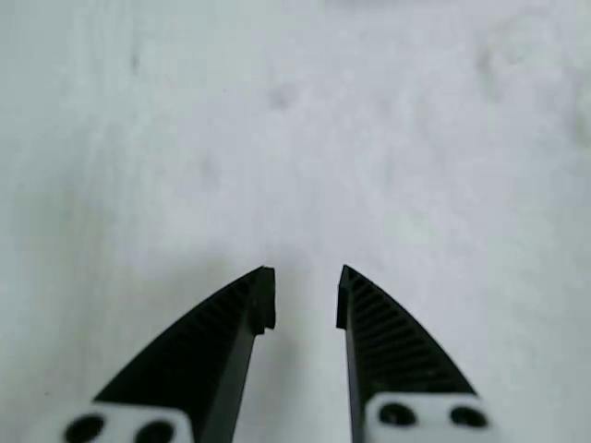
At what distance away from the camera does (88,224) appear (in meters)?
0.171

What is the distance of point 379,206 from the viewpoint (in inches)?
6.19

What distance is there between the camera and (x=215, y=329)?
0.103 meters

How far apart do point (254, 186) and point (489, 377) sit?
107 mm

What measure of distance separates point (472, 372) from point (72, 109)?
19.4cm

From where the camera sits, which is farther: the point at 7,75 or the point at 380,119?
the point at 7,75

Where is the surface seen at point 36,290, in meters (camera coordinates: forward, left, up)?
(0.167, 0.103, -0.028)

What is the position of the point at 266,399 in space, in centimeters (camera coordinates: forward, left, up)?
(14.4, 1.0, -6.1)

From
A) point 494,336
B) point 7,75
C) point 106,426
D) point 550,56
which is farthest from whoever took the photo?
point 7,75

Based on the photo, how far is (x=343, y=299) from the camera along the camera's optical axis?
0.392ft

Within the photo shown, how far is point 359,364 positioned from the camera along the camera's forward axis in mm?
90

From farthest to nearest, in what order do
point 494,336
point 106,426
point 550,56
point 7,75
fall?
point 7,75
point 550,56
point 494,336
point 106,426

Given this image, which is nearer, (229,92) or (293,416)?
(293,416)

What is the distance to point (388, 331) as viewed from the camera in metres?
0.099

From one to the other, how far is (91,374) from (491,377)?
0.461ft

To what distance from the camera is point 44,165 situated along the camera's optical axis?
0.598 ft

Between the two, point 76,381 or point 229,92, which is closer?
point 76,381

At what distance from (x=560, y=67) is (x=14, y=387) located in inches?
9.57

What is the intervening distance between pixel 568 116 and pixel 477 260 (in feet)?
0.217

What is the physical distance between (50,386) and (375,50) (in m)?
0.184

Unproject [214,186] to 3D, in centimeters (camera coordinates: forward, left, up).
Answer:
(16.8, 3.3, 1.4)

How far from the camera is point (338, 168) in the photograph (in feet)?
0.537

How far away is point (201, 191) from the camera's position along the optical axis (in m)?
0.169
